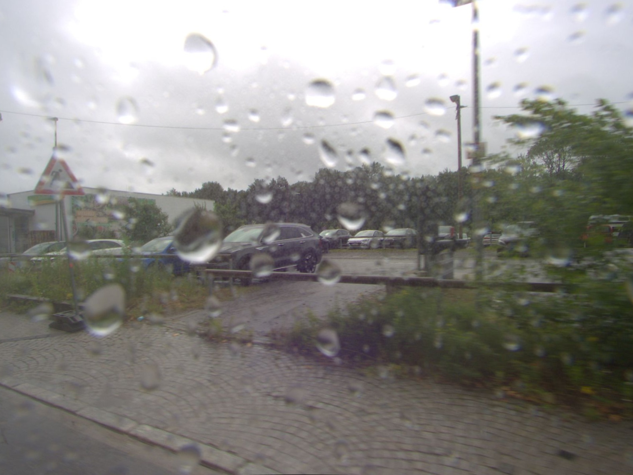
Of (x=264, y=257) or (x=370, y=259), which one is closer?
(x=264, y=257)

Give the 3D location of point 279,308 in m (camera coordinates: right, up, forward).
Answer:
(-0.73, -1.33, 7.50)

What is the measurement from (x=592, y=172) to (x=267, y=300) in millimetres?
6256

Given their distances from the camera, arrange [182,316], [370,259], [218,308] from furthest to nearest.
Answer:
[370,259]
[218,308]
[182,316]

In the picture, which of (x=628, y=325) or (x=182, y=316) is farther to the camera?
(x=182, y=316)

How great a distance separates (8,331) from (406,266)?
39.7 ft

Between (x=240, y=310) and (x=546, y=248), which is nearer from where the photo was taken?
(x=546, y=248)

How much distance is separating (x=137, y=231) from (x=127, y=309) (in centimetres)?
2524

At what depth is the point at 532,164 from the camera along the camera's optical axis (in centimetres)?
446

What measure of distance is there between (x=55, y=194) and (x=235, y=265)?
15.4 feet

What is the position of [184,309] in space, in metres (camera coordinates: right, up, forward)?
(-2.66, -1.40, 7.66)

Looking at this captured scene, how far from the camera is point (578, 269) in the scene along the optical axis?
4.09 m

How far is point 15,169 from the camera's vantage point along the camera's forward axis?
597cm

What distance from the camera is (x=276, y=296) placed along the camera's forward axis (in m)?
8.80

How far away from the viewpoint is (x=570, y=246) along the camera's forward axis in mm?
3834

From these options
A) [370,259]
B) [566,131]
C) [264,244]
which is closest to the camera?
[566,131]

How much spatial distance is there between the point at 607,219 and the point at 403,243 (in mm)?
20886

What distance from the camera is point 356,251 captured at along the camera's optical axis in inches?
1025

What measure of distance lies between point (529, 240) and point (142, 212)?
29.8 m

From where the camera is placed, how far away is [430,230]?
7728 millimetres

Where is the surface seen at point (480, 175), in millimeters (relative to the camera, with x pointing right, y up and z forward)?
(2228, 815, 5445)

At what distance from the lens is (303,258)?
12.6 m

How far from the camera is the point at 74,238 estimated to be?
151 ft
